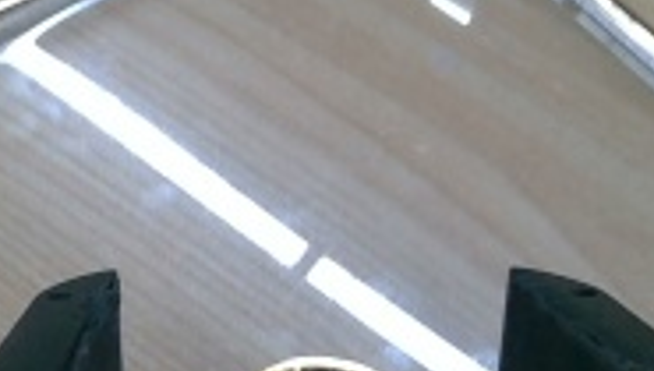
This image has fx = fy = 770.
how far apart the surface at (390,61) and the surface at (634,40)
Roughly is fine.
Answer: 2 inches
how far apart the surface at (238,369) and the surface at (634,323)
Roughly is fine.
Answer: 3 inches
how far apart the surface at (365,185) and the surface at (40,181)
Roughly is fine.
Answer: 3 inches
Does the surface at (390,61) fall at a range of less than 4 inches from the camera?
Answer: Nope
